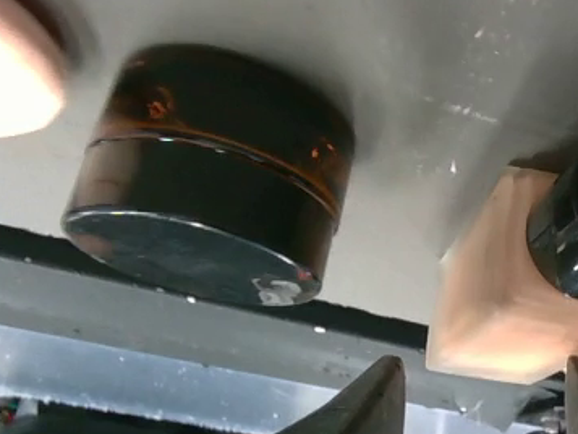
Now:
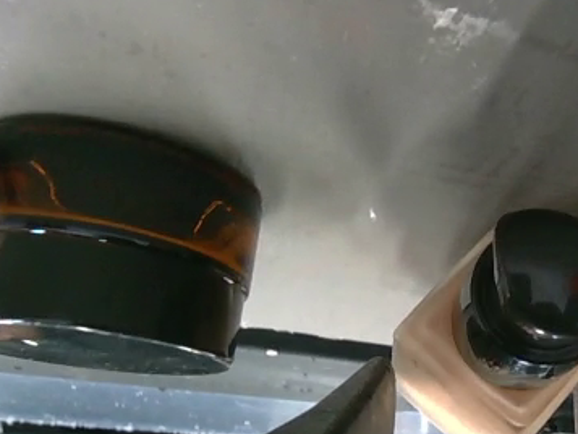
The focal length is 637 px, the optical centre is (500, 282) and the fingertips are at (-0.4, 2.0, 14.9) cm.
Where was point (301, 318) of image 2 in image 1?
[359, 289]
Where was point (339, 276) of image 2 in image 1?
[406, 239]
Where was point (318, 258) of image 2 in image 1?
[391, 217]
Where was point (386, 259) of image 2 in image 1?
[454, 222]
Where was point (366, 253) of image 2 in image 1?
[438, 213]
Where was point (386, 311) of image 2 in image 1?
[440, 285]
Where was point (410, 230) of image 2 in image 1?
[484, 189]
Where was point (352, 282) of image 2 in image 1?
[416, 249]
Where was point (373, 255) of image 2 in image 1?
[443, 216]
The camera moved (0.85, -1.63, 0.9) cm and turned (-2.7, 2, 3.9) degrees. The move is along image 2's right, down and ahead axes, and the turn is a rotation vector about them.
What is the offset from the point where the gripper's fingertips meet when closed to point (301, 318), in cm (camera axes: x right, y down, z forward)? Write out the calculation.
In image 1: (359, 289)
Lens distortion: small
With the camera's turn undone = (359, 289) rotated by (2.7, -2, -3.9) degrees = (335, 269)
Parallax in y = 269 − 318 = -49 px
Pixels from centre = 269 − 282 = -13 px
Depth = (focal length × move down − pixels from centre × move ahead) ÷ parallax = (637 × (-1.63) − (-13) × 0.9) ÷ (-49) = (-1038.31 − (-11.7)) ÷ (-49) = -1026.61 ÷ (-49) = 21.0 cm
Right of the camera = (x − centre x) × depth ÷ focal length = (301 − 500) × 21.0 ÷ 637 = -6.6 cm
Down from the camera = (y − centre y) × depth ÷ focal length = (318 − 282) × 21.0 ÷ 637 = 1.2 cm
Offset = (right, down, depth) − fingertips = (-6.6, 1.2, 21.0) − (-0.4, 2.0, 14.9) = (-6.2, -0.8, 6.1) cm
Would the fingertips close on that exact spot? no
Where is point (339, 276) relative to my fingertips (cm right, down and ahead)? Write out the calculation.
In image 1: (406, 239)
Lens distortion: small
With the camera's turn undone = (406, 239) rotated by (2.7, -2, -3.9) degrees = (379, 216)
Parallax in y = 216 − 276 = -60 px
Pixels from centre = 216 − 282 = -66 px
Depth = (focal length × move down − pixels from centre × move ahead) ÷ parallax = (637 × (-1.63) − (-66) × 0.9) ÷ (-60) = (-1038.31 − (-59.4)) ÷ (-60) = -978.91 ÷ (-60) = 16.3 cm
Right of the camera = (x − centre x) × depth ÷ focal length = (339 − 500) × 16.3 ÷ 637 = -4.1 cm
Down from the camera = (y − centre y) × depth ÷ focal length = (276 − 282) × 16.3 ÷ 637 = -0.2 cm
Offset = (right, down, depth) − fingertips = (-4.1, -0.2, 16.3) − (-0.4, 2.0, 14.9) = (-3.7, -2.2, 1.4) cm
Would the fingertips close on that exact spot? no
